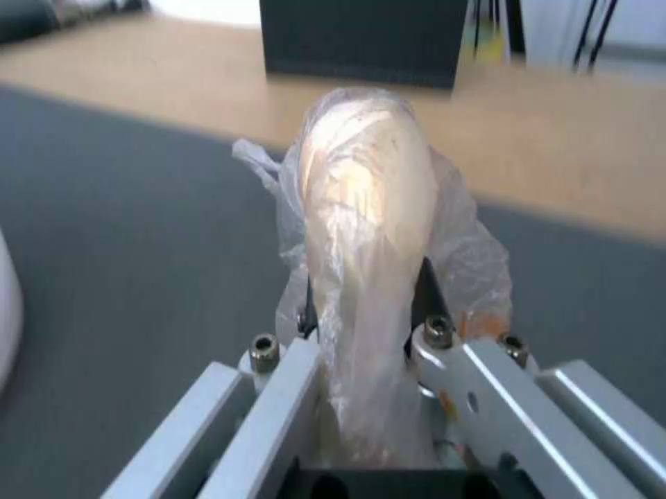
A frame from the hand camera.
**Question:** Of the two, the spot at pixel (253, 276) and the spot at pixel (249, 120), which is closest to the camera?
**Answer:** The spot at pixel (253, 276) sits closer.

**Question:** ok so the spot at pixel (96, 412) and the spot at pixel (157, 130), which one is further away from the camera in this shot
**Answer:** The spot at pixel (157, 130) is the more distant one.

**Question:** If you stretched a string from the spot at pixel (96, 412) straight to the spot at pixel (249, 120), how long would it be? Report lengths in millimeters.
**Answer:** It comes to 210mm.

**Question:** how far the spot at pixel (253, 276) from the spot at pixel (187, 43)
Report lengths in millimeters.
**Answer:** Estimated: 363mm.

